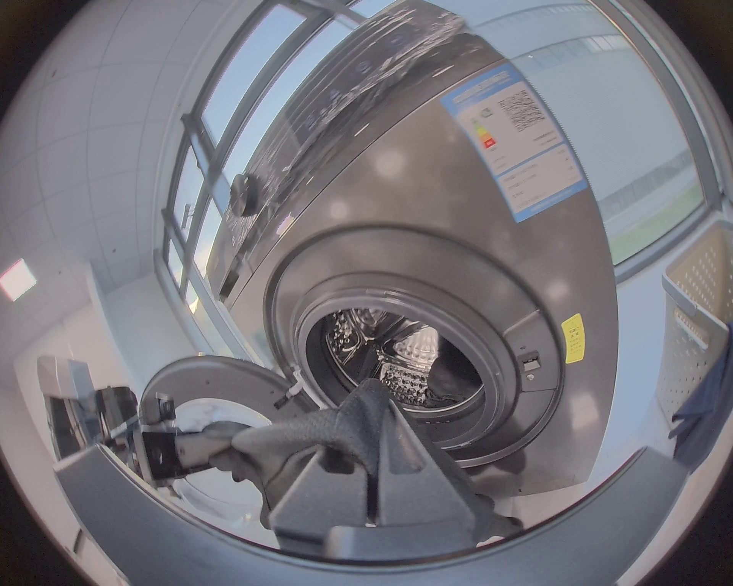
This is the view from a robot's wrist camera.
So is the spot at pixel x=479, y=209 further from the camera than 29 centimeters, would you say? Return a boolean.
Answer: False
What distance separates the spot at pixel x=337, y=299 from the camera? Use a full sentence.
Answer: The depth at the spot at pixel x=337, y=299 is 23.2 centimeters.
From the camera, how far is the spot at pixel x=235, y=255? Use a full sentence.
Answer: Looking through the camera, the spot at pixel x=235, y=255 is about 27.0 centimeters away.
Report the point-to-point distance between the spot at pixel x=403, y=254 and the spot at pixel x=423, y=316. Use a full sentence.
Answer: The real-world distance between the spot at pixel x=403, y=254 and the spot at pixel x=423, y=316 is approximately 6.4 centimeters.
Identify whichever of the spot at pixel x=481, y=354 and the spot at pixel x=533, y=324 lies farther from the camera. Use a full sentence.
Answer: Of the two, the spot at pixel x=481, y=354 and the spot at pixel x=533, y=324, the farther is the spot at pixel x=481, y=354.
